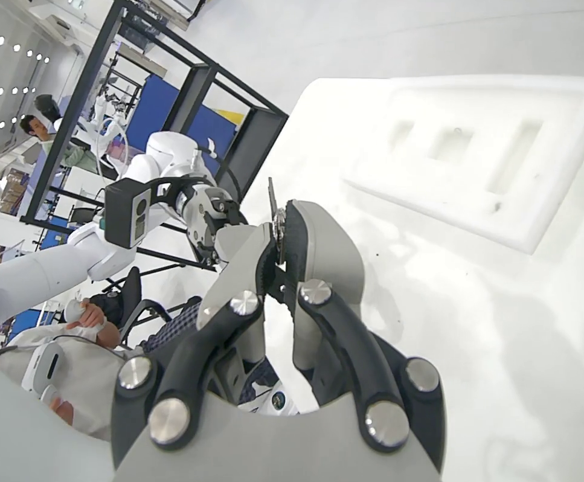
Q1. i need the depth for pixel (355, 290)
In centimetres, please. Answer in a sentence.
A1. In this image, the depth of pixel (355, 290) is roughly 9.7 centimetres.

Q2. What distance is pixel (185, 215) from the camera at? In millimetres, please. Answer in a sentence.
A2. Pixel (185, 215) has a depth from the camera of 362 millimetres.

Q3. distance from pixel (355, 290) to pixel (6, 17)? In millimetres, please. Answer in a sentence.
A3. The Euclidean distance from pixel (355, 290) to pixel (6, 17) measures 7494 millimetres.

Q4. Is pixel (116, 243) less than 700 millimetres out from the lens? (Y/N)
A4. Y

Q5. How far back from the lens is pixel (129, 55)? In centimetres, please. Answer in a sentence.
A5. Pixel (129, 55) has a depth from the camera of 418.6 centimetres.

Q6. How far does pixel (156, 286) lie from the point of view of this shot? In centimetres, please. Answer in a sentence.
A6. Along the camera's viewing axis, pixel (156, 286) is 262.6 centimetres out.

